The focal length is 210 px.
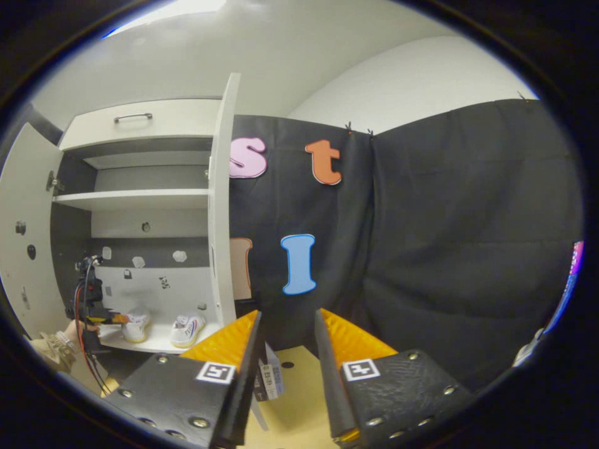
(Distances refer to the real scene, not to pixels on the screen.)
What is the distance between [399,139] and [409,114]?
1.147ft

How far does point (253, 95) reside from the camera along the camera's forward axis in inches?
93.14

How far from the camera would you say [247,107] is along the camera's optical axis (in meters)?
2.675

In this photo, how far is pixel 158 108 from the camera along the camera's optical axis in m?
0.351

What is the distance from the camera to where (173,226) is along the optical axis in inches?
23.90

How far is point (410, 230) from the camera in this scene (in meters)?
0.794

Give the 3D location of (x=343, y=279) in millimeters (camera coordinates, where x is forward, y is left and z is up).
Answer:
(833, -195, -272)

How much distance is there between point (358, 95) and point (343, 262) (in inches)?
72.41

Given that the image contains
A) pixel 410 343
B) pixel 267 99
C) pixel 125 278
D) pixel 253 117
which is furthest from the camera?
pixel 267 99

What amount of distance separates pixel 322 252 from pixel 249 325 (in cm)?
73.9

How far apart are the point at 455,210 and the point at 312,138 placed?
0.819 metres

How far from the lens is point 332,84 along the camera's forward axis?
6.656ft

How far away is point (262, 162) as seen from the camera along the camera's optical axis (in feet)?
2.795

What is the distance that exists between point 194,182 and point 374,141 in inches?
43.70

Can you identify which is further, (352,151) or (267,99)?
(267,99)

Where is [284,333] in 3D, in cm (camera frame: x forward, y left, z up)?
(73.9, 5.8, -52.6)

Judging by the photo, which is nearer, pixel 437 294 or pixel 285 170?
pixel 437 294

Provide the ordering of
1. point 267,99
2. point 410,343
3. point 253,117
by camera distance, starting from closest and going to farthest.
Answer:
point 410,343
point 253,117
point 267,99

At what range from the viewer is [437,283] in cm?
62.3

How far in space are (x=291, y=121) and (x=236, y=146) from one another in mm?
413

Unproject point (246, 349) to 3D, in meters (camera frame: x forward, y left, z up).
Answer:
(0.088, 0.028, -0.079)

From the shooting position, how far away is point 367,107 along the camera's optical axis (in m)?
1.415

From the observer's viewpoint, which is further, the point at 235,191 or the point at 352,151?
the point at 352,151
